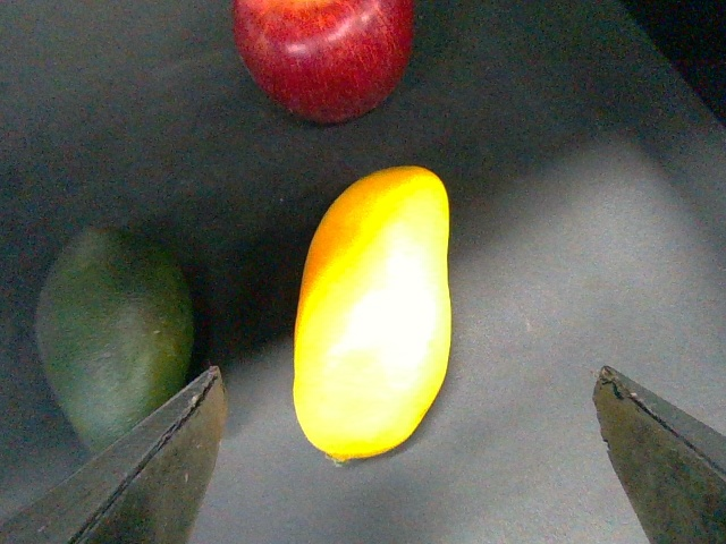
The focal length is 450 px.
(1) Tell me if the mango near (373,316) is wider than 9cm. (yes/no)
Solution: No.
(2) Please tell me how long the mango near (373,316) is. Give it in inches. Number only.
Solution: 4.2
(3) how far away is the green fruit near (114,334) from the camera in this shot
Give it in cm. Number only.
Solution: 16.5
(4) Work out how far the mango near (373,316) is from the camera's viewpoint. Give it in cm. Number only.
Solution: 15.6
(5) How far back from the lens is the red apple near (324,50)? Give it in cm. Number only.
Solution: 17.3
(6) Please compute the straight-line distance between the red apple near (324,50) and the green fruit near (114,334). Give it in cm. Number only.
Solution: 13.3
